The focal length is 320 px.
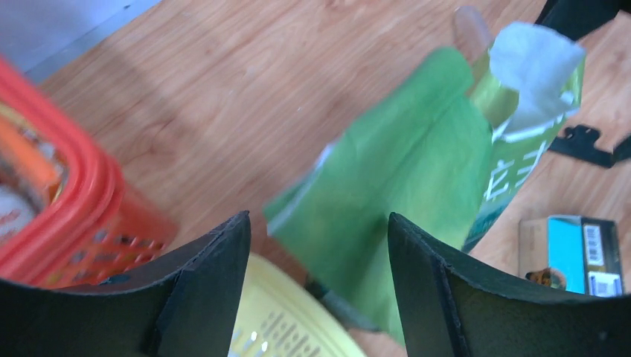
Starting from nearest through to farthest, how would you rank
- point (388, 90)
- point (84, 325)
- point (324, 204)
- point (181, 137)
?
point (84, 325) < point (324, 204) < point (181, 137) < point (388, 90)

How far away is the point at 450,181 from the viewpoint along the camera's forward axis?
0.170 meters

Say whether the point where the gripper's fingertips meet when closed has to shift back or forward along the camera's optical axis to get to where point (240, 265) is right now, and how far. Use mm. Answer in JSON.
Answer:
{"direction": "back", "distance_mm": 21}

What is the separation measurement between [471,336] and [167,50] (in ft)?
1.479

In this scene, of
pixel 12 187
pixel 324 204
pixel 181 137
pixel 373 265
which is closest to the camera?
pixel 324 204

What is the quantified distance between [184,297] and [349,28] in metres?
0.440

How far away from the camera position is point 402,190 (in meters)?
0.155

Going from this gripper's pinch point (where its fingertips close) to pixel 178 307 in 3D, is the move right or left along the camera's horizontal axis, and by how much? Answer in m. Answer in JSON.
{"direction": "left", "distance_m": 0.031}

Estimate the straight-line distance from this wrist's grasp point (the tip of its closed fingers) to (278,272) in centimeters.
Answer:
14.6

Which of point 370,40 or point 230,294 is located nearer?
point 230,294

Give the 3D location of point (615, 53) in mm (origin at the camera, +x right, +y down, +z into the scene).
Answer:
(443, -193, 481)

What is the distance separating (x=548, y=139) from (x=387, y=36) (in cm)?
29.8

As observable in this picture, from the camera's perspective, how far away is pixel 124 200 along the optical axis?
185 millimetres

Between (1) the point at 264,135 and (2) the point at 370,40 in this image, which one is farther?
(2) the point at 370,40

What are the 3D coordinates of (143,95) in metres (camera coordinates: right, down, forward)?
(-0.214, -0.104, 0.386)

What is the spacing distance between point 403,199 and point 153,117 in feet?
1.115

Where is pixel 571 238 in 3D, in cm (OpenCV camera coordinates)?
(27.8, 6.3, 35.3)

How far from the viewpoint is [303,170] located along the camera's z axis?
1.268 feet

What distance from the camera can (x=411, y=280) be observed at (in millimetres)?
109

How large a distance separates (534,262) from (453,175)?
0.911 ft

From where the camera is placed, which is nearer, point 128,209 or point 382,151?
point 382,151

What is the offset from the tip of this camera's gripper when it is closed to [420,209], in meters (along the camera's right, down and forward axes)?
(0.051, -0.003, 0.013)

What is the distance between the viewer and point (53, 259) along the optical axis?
0.128 metres

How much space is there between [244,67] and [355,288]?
35.0 cm

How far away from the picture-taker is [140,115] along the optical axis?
0.380m

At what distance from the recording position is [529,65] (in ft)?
0.626

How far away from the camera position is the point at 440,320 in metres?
0.083
